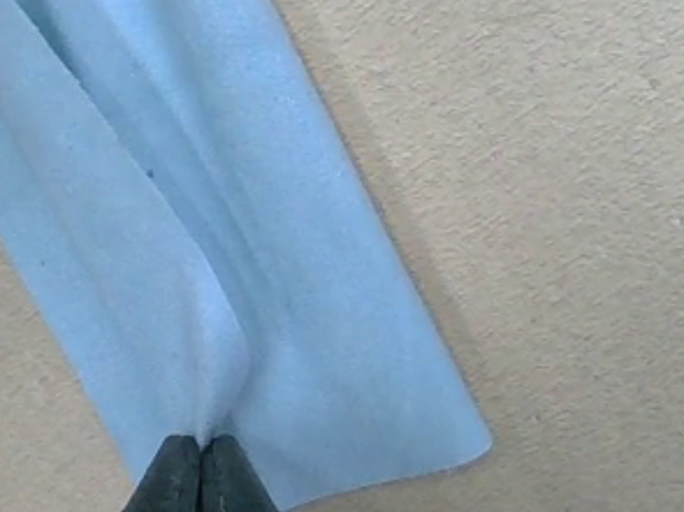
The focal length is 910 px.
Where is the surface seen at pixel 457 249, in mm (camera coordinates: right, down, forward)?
(17, -1, 144)

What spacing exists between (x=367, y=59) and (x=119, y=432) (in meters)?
0.07

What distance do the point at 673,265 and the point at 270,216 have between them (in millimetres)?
60

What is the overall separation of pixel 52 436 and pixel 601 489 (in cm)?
9.3

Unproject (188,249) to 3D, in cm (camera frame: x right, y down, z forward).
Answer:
(-2.4, -0.1, 14.3)

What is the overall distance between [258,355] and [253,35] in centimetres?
4.9

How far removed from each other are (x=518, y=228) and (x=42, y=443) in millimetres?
88

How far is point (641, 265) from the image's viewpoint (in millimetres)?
144

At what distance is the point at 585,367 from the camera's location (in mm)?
147

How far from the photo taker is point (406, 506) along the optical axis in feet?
0.50

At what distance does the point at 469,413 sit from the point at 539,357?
0.01 meters

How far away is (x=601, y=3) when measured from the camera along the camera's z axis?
137 mm

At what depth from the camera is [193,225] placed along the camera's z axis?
0.474ft

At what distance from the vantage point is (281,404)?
0.488 ft

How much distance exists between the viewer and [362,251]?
14.3 centimetres

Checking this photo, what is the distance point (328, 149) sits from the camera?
0.14m

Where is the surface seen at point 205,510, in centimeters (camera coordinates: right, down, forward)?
(-1.7, 3.1, 10.8)

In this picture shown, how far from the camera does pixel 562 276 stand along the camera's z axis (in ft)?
0.47
